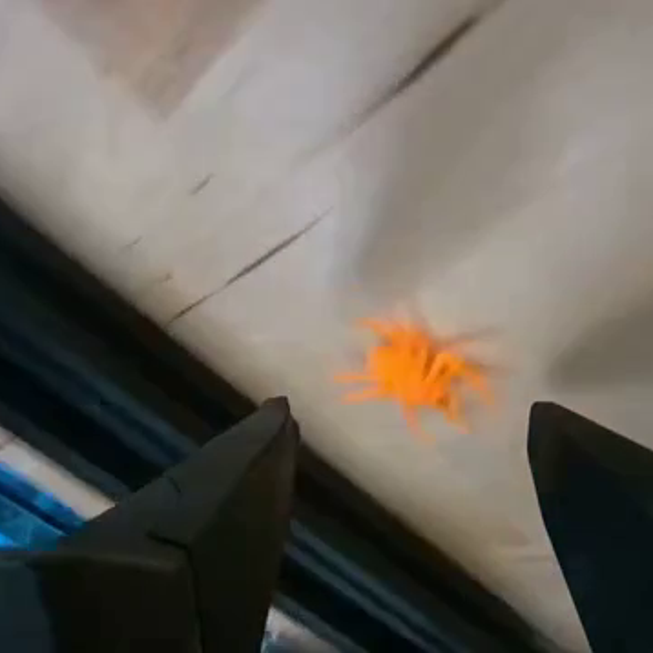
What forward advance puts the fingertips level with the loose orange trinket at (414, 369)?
0.7cm.

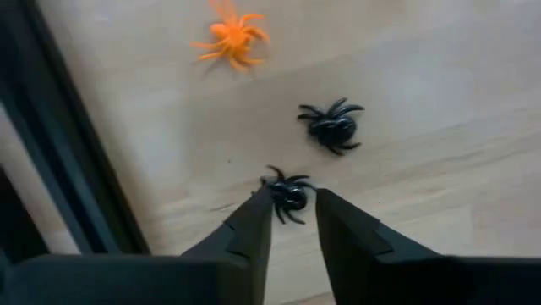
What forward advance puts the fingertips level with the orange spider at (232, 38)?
2.8cm.

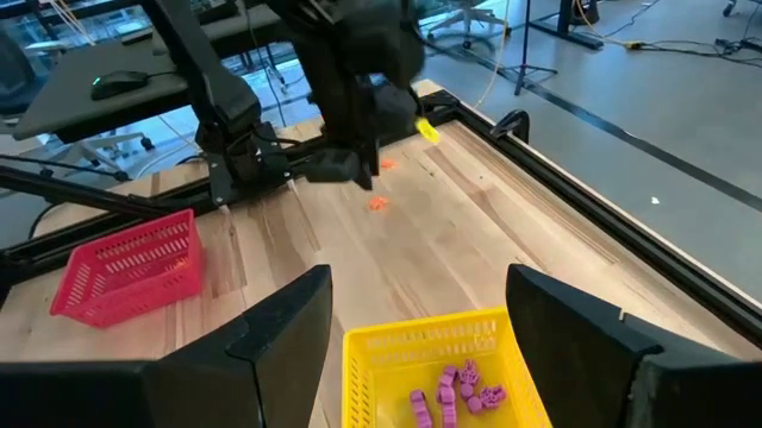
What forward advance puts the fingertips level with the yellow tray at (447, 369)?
17.8cm.

